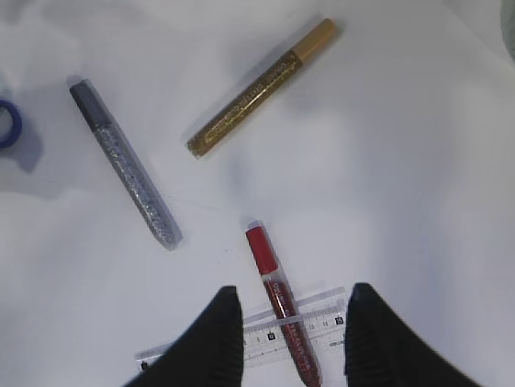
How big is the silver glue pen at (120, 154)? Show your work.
Actual size ≈ 13.2 cm
Edge pixels: (77, 82), (175, 247)
Size in the image = √((175 − 77)² + (247 − 82)²) = 192 px
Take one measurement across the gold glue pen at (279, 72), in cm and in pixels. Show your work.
Actual size ≈ 12.9 cm
Edge pixels: (192, 151), (334, 24)
Size in the image = √((334 − 192)² + (151 − 24)²) = 191 px
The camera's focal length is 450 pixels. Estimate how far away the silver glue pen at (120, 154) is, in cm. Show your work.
Distance from the camera = focal length × actual size ÷ size in the image = 450 × 13.2 ÷ 192 = 30.9 cm
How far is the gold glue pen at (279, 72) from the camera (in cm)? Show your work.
Distance from the camera = focal length × actual size ÷ size in the image = 450 × 12.9 ÷ 191 = 30.4 cm
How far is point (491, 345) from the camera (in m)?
0.33
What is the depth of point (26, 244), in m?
0.34
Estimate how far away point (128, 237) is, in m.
0.33
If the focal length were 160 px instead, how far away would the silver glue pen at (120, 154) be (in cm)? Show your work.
Distance from the camera = focal length × actual size ÷ size in the image = 160 × 13.2 ÷ 192 = 11.0 cm
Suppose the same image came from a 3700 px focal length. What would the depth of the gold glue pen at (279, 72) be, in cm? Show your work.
Distance from the camera = focal length × actual size ÷ size in the image = 3700 × 12.9 ÷ 191 = 249.9 cm
